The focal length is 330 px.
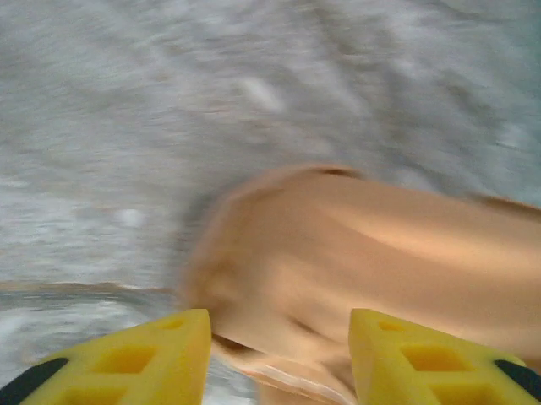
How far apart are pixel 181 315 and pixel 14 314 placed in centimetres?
12.0

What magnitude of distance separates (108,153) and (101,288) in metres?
0.071

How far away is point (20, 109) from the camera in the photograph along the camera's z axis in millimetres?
158

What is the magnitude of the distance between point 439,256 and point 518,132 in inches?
12.91

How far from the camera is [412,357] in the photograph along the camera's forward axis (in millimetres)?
70

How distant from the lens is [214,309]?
0.155 m

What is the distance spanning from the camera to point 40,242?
0.158 meters

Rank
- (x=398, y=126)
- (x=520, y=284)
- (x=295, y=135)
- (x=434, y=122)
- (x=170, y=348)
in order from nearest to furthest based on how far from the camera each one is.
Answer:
(x=170, y=348)
(x=520, y=284)
(x=295, y=135)
(x=398, y=126)
(x=434, y=122)

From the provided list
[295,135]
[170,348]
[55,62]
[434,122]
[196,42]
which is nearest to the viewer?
[170,348]

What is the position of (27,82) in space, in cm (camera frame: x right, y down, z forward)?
(-12.0, -5.9, 16.0)

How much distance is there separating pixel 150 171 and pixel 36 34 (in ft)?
0.280

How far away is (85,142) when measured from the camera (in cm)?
17.0

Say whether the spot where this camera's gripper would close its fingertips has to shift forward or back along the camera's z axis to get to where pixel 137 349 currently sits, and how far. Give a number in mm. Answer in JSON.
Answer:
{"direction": "back", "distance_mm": 22}

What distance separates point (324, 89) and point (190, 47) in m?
0.100

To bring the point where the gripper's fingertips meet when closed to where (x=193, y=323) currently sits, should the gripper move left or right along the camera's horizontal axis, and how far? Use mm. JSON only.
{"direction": "left", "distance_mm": 21}

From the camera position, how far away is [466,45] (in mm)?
341

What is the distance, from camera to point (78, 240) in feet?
0.545

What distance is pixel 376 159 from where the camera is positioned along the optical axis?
268 millimetres

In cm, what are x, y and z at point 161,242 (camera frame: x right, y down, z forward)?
(-6.3, 2.2, 18.5)

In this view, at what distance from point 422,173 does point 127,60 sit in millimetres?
247

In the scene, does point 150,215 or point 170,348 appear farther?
point 150,215

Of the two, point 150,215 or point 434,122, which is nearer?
point 150,215

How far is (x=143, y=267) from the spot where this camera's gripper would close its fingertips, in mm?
113

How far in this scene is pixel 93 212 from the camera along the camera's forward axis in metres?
0.170

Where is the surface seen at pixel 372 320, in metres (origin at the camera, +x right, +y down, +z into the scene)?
(0.024, 0.029, 0.081)

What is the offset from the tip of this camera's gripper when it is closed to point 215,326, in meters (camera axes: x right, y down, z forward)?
(-0.029, 0.023, 0.062)
